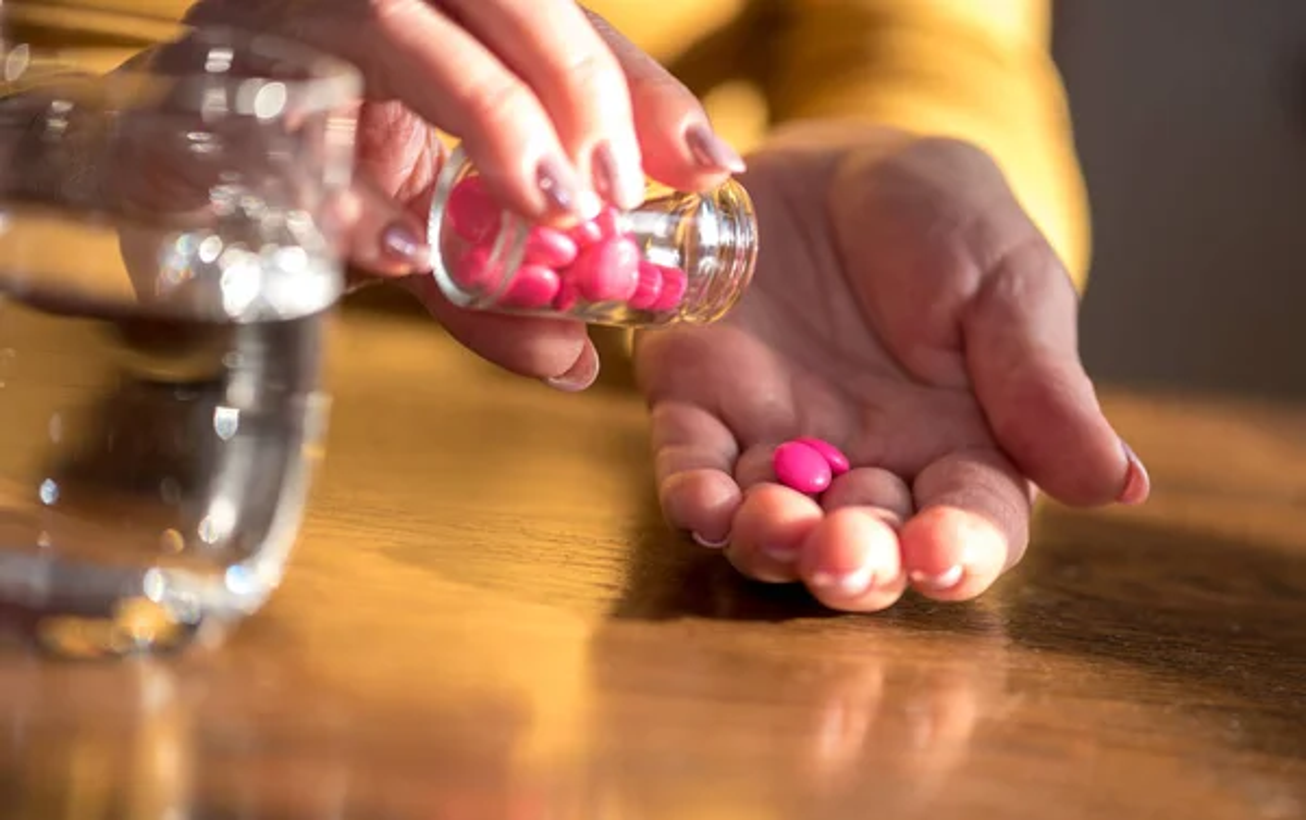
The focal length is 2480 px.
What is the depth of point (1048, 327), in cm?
44.0
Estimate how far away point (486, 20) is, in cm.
37.9
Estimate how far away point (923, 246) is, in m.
0.469
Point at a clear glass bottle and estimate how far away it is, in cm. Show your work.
Location: (593, 257)
Opposite edges: (432, 249), (754, 262)
Apparent size = √((754 − 432)² + (262 − 249)²) = 322 px
Real size ≈ 5.3 cm
Distance = focal length × real size / apparent size = 2480 × 5.3 / 322 = 40.8 cm
